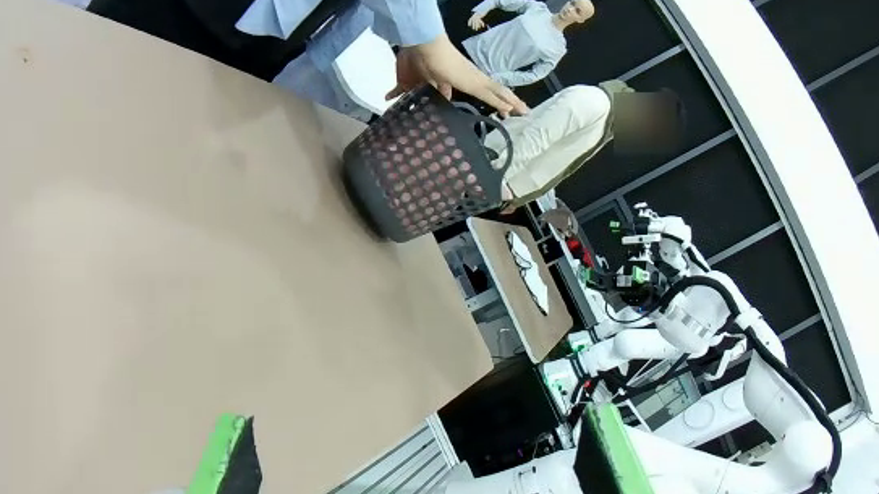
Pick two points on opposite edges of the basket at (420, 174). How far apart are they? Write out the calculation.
Actual size ≈ 22.3 cm
Edge pixels: (402, 98), (452, 222)
Apparent size = sqrt((452 - 402)^2 + (222 - 98)^2) = 134 px
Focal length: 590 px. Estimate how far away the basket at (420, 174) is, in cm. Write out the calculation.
Depth = focal length * actual size / apparent size = 590 * 22.3 / 134 = 98.2 cm
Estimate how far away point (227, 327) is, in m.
0.564
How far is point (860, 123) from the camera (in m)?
3.730
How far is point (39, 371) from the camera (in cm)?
35.3
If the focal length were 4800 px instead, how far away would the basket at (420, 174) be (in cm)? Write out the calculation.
Depth = focal length * actual size / apparent size = 4800 * 22.3 / 134 = 798.8 cm
